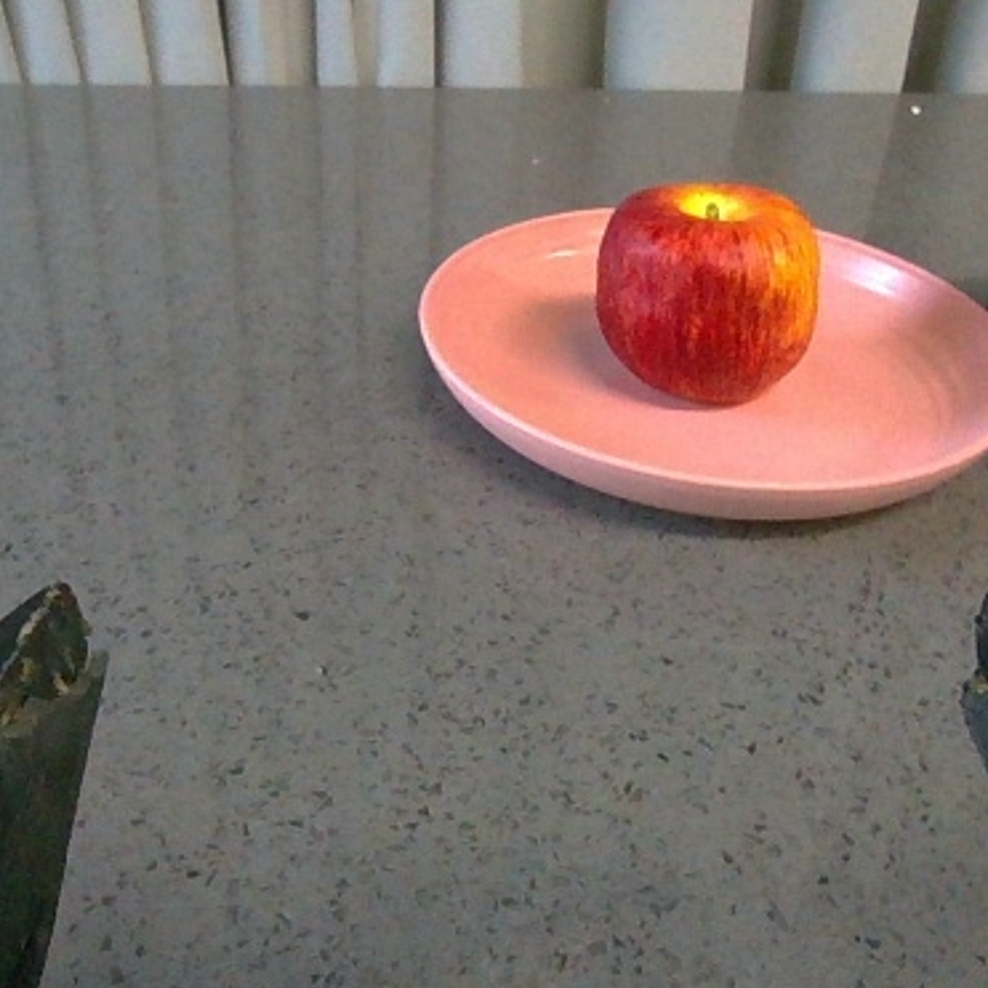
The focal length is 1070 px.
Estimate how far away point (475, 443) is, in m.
0.338
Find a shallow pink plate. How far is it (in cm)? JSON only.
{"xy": [906, 387], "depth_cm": 35.4}
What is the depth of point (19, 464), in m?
0.328
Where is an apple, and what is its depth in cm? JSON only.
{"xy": [704, 264], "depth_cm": 31.5}
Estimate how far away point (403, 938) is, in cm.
19.5
